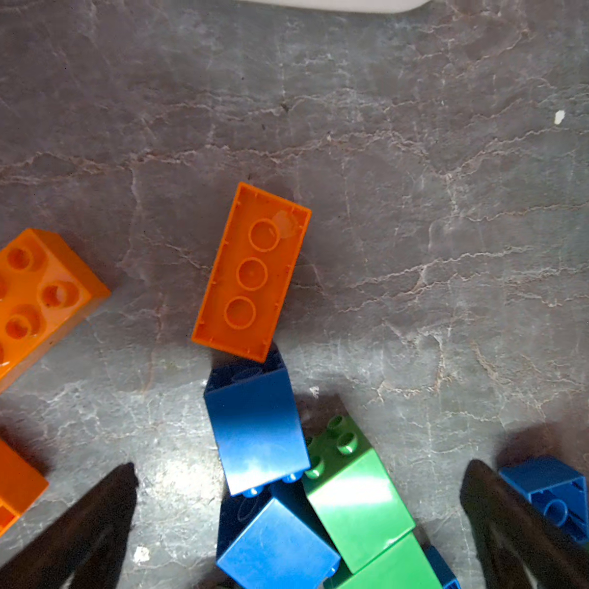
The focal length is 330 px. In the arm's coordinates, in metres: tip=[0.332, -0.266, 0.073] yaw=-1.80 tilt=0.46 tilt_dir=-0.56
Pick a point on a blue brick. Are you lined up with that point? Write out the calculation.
Blue brick: at (249, 391)
Going straight down, the gripper lands at: (282, 433)
Offset right in the image ≈ -0.012 m
Offset up in the image ≈ 0.016 m
Image right, in the arm's axes = (cos(yaw), sin(yaw)) = (cos(-1.80), sin(-1.80)) = (-0.227, -0.974)
Image up, in the arm's axes = (-sin(yaw), cos(yaw)) = (0.974, -0.227)
Move = offset right × image right + offset up × image up = -0.012 × (-0.227, -0.974) + 0.016 × (0.974, -0.227) = (0.018, 0.008) m
New position = tip + move = (0.332, -0.266) + (0.018, 0.008) = (0.350, -0.258) m
Distance to move = √(0.018² + 0.008²) = 0.01970 m
Lined up (within 0.02 m)? 0.01970 < 0.02, so yes
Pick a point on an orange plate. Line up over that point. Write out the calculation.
Orange plate: at (265, 229)
Going straight down, the gripper lands at: (282, 433)
Offset right in the image ≈ -0.005 m
Offset up in the image ≈ 0.074 m
Image right, in the arm's axes = (cos(yaw), sin(yaw)) = (cos(-1.80), sin(-1.80)) = (-0.227, -0.974)
Image up, in the arm's axes = (-sin(yaw), cos(yaw)) = (0.974, -0.227)
Move = offset right × image right + offset up × image up = -0.005 × (-0.227, -0.974) + 0.074 × (0.974, -0.227) = (0.073, -0.012) m
New position = tip + move = (0.332, -0.266) + (0.073, -0.012) = (0.405, -0.278) m
Distance to move = √(0.073² + (-0.012)²) = 0.074 m
Lined up before moving (within 0.02 m)? 0.074 ≥ 0.02, so no
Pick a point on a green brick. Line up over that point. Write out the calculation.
Green brick: at (353, 497)
Going straight down, the gripper lands at: (282, 433)
Offset right in the image ≈ 0.029 m
Offset up in the image ≈ -0.026 m
Image right, in the arm's axes = (cos(yaw), sin(yaw)) = (cos(-1.80), sin(-1.80)) = (-0.227, -0.974)
Image up, in the arm's axes = (-sin(yaw), cos(yaw)) = (0.974, -0.227)
Move = offset right × image right + offset up × image up = 0.029 × (-0.227, -0.974) + (-0.026) × (0.974, -0.227) = (-0.032, -0.022) m
New position = tip + move = (0.332, -0.266) + (-0.032, -0.022) = (0.300, -0.288) m
Distance to move = √((-0.032)² + (-0.022)²) = 0.039 m
Lined up before moving (within 0.02 m)? 0.039 ≥ 0.02, so no
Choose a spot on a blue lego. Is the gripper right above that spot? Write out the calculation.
Blue lego: at (275, 547)
Going straight down, the gripper lands at: (282, 433)
Offset right in the image ≈ -0.003 m
Offset up in the image ≈ -0.042 m
Image right, in the arm's axes = (cos(yaw), sin(yaw)) = (cos(-1.80), sin(-1.80)) = (-0.227, -0.974)
Image up, in the arm's axes = (-sin(yaw), cos(yaw)) = (0.974, -0.227)
Move = offset right × image right + offset up × image up = -0.003 × (-0.227, -0.974) + (-0.042) × (0.974, -0.227) = (-0.040, 0.012) m
New position = tip + move = (0.332, -0.266) + (-0.040, 0.012) = (0.292, -0.254) m
Distance to move = √((-0.040)² + 0.012²) = 0.042 m
Lined up (within 0.02 m)? 0.042 ≥ 0.02, so no
